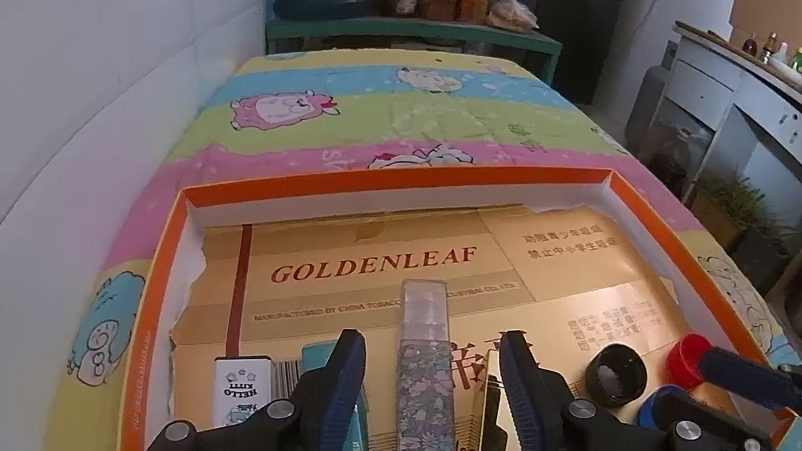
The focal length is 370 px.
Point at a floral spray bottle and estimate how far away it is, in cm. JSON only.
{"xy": [426, 389], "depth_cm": 12.4}
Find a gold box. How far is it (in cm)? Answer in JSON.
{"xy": [492, 437], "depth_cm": 11.7}
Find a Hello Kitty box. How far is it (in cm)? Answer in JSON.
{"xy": [243, 389], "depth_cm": 11.7}
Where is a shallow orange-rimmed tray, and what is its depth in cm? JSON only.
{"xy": [383, 183], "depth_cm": 21.4}
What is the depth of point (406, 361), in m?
0.131
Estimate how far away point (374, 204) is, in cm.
22.0
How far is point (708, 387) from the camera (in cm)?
15.7
